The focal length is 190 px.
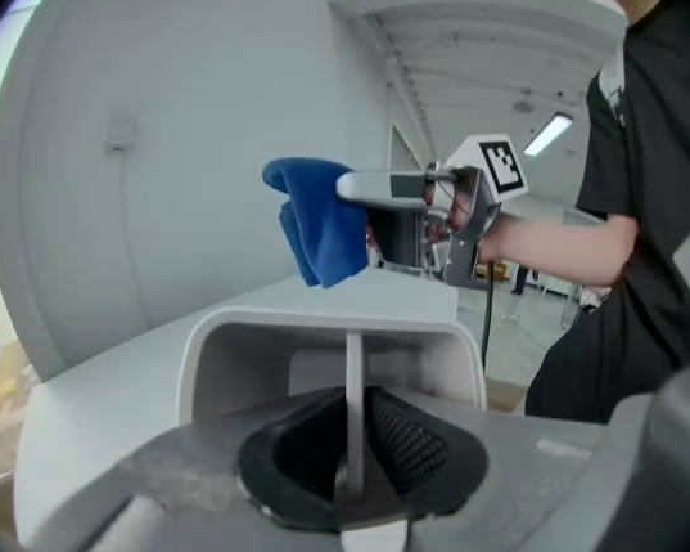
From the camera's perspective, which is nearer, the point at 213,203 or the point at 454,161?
the point at 454,161

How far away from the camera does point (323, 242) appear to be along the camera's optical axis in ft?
0.55

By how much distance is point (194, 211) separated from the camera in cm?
51.5

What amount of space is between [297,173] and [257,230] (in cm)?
68.1

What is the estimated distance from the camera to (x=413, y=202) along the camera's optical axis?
0.505 ft

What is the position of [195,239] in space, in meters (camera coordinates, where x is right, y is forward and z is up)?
(-0.479, 0.539, 0.121)

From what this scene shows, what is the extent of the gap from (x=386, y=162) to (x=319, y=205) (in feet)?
6.21

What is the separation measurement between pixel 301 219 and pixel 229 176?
638 mm

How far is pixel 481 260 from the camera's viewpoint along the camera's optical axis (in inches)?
7.34

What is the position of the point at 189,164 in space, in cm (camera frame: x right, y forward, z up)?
(-46.8, 45.8, 34.3)

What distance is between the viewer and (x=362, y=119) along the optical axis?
119.2 centimetres

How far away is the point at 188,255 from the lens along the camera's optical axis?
0.53 metres

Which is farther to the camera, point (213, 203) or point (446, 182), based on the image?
point (213, 203)

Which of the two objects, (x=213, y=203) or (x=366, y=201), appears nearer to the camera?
(x=366, y=201)

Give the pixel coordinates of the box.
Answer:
(319,340)

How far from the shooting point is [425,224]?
6.98 inches

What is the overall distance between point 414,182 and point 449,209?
3.9cm

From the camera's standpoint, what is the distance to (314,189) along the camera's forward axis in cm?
16.0
